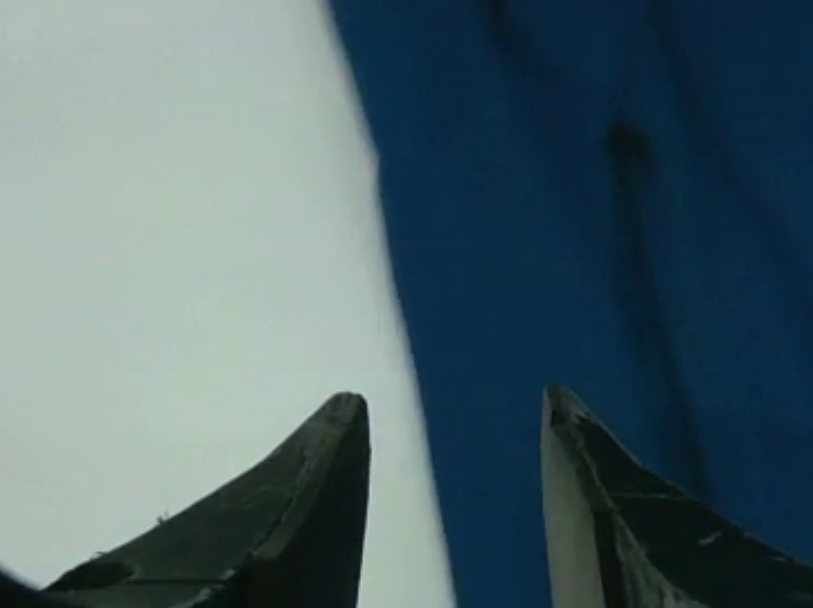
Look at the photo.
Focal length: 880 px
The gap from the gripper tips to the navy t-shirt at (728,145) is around 16.6cm.
